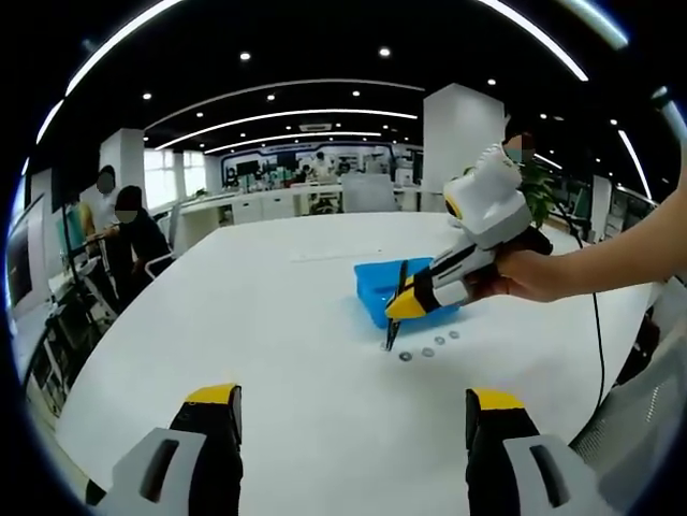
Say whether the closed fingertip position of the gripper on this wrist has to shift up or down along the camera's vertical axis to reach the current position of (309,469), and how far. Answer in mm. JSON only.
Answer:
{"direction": "down", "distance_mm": 110}

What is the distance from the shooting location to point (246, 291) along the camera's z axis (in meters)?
0.419

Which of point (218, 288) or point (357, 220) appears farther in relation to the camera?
point (357, 220)

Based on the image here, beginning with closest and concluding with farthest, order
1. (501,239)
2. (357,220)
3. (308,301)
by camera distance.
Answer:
1. (501,239)
2. (308,301)
3. (357,220)

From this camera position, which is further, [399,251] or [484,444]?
[399,251]

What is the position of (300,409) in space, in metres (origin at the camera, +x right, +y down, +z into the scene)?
(-0.057, 0.137, 0.203)

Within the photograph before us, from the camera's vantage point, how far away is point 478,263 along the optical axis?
0.176 meters

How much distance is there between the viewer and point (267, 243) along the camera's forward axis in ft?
2.255

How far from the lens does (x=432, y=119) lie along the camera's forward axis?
2.732m

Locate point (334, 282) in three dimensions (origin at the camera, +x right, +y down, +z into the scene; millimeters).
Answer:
(-42, 10, 453)

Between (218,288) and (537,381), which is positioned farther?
(218,288)

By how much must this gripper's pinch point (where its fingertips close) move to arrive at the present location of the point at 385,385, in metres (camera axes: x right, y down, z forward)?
(0.031, 0.063, 0.117)

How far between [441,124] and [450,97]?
46.4 cm

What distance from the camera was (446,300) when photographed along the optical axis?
197 millimetres

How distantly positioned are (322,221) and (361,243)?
331mm

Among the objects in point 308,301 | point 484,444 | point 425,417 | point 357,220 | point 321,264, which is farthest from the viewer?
point 357,220

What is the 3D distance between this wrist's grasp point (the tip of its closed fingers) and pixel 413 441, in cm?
12.0

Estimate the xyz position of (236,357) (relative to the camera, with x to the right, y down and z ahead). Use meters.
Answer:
(-0.160, 0.109, 0.263)

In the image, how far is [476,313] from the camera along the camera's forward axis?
34.6 centimetres

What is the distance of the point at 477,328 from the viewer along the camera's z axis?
12.26 inches

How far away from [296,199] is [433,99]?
260.7 centimetres

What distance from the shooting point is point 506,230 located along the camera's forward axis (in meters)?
0.156

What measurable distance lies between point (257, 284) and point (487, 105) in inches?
134.69

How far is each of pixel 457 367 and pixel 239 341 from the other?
30.1 centimetres

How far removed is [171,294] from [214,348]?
270mm

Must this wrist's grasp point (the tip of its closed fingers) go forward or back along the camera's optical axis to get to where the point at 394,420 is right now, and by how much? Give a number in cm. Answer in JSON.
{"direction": "forward", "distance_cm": 7.5}

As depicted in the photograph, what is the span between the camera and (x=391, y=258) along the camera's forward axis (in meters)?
0.564
